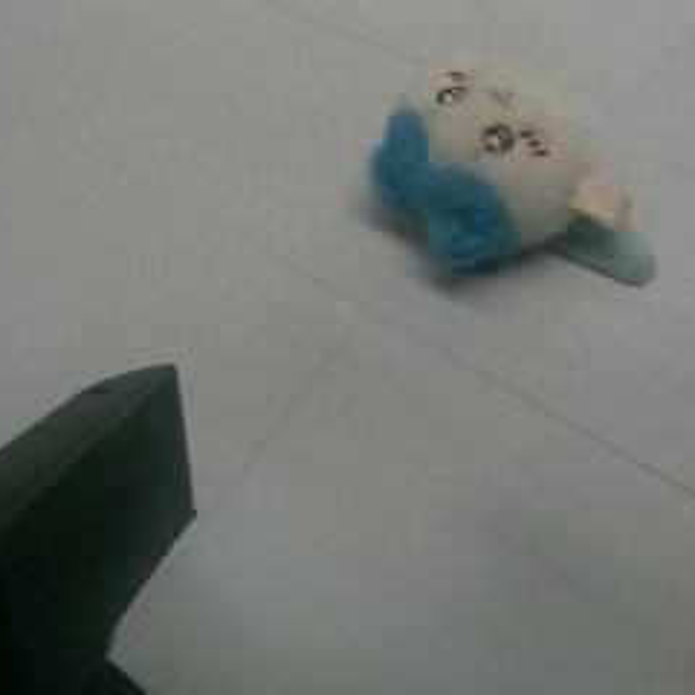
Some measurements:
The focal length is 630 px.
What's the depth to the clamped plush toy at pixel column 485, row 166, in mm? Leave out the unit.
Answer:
165
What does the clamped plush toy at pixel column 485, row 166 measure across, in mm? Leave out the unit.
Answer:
72
